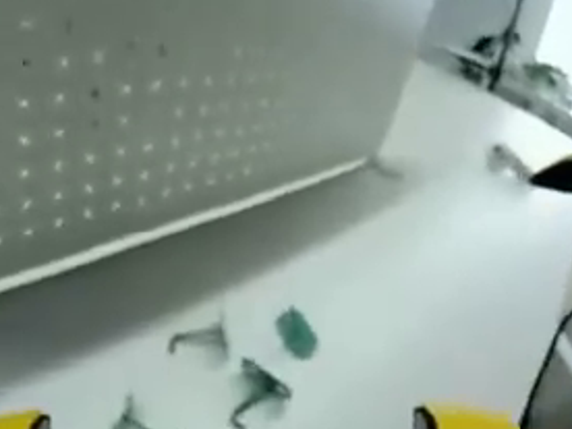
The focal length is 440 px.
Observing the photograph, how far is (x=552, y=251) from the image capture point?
0.627 m

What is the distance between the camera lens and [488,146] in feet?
3.352

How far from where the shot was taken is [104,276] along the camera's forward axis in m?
0.341

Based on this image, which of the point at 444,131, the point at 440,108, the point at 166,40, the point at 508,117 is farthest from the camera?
the point at 508,117

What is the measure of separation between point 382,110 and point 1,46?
52.8cm

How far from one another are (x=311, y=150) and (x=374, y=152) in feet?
0.625

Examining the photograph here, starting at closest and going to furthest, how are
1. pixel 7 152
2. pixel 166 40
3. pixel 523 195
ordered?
pixel 7 152, pixel 166 40, pixel 523 195

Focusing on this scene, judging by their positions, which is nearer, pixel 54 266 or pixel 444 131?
pixel 54 266

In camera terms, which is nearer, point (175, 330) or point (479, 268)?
point (175, 330)

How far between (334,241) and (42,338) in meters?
0.313

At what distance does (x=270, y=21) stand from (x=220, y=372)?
0.288 m

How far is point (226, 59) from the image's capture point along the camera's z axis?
345mm

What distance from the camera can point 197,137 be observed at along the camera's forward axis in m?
0.373

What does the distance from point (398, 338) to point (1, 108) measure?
0.364 metres

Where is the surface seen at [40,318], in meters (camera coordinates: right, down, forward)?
(-0.180, 0.079, 0.285)

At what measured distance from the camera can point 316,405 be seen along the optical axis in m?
0.299

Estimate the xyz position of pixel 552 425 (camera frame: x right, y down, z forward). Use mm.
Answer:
(250, 189, 315)

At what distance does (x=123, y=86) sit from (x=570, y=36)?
5400 mm

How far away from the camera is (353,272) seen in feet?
1.457

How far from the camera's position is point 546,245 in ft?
2.106

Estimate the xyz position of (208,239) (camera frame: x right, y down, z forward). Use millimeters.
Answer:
(-75, 24, 423)

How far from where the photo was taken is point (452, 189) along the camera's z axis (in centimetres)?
70.5

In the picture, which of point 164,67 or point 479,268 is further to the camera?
point 479,268
